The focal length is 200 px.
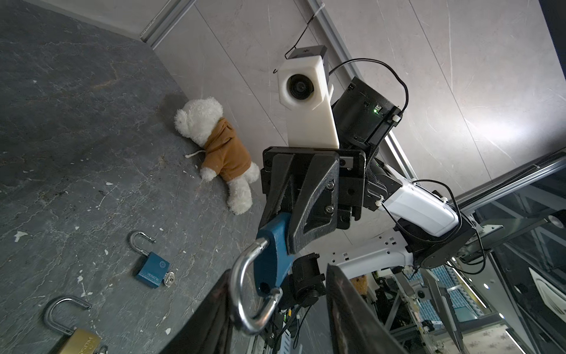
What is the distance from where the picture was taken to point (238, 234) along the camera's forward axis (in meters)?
0.520

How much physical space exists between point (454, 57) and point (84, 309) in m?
0.921

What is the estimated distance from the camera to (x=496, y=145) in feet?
2.050

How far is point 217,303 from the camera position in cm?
6.8

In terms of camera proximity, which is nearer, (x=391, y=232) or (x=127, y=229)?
(x=127, y=229)

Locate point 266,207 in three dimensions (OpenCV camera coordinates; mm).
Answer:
(-11, 26, 140)

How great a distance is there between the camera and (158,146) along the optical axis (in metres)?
0.441

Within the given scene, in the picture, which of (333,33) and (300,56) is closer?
(300,56)

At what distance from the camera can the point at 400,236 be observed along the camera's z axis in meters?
0.426

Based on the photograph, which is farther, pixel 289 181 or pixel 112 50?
pixel 112 50

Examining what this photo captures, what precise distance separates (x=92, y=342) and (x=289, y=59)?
0.334 m

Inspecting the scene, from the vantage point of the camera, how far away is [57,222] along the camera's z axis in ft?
0.795

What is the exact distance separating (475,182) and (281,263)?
2.794 ft

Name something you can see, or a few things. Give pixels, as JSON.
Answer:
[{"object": "silver shackle", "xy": [242, 294]}]

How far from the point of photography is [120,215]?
0.305 m

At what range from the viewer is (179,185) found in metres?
0.437

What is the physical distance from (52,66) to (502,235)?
112.8 cm

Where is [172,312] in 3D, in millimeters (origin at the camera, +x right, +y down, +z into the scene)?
(-166, 203, 298)
